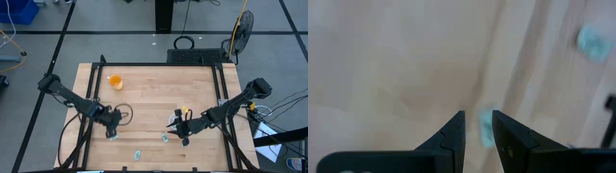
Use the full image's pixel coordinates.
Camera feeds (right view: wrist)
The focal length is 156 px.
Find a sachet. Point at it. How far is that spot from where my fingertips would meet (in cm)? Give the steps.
Where the fingertips would meet: at (477, 115), depth ≈ 11.0 cm
Sachet: at (486, 126), depth ≈ 21.8 cm
Forward = object depth - fingertip depth = 21.8 - 11.0 = 10.8 cm
Right of the fingertips ≈ 2.3 cm
Down from the fingertips ≈ 3.5 cm
Distance = √(forward² + right² + down²) = √(10.8² + 2.3² + 3.5²) = 11.6 cm
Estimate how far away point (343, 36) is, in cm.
17.8
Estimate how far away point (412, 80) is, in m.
0.196
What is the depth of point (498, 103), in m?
0.216
